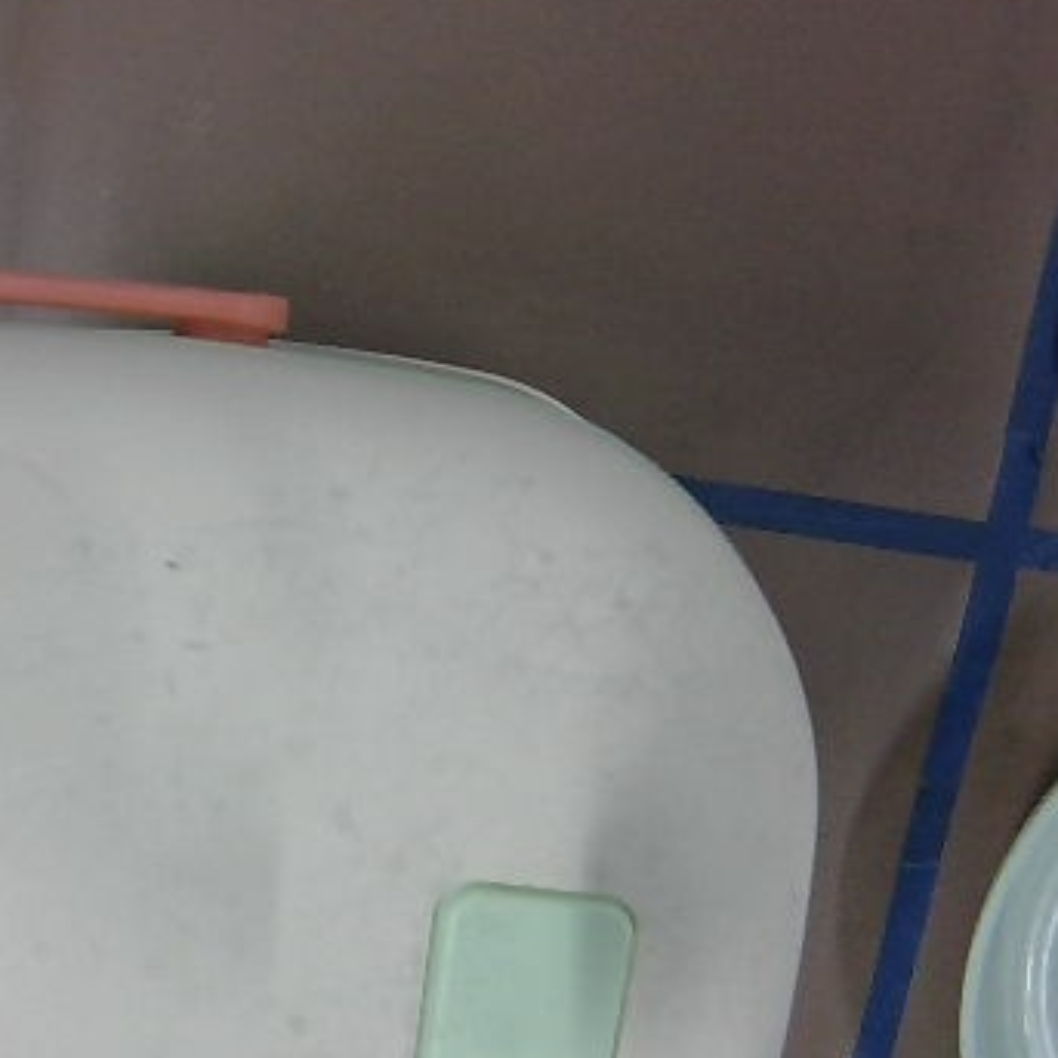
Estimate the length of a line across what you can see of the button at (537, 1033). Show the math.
True size ≈ 2.6 cm
Opposite edges: (422, 1018), (617, 1045)
Apparent size = √((617 − 422)² + (1045 − 1018)²) = 197 px
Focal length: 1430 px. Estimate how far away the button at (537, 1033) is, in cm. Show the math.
Distance from the camera = focal length × true size ÷ apparent size = 1430 × 2.6 ÷ 197 = 18.9 cm
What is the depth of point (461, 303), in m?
0.349
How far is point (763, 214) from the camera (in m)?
0.339
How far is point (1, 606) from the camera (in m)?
0.179
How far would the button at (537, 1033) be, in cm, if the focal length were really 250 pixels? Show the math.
Distance from the camera = focal length × true size ÷ apparent size = 250 × 2.6 ÷ 197 = 3.3 cm
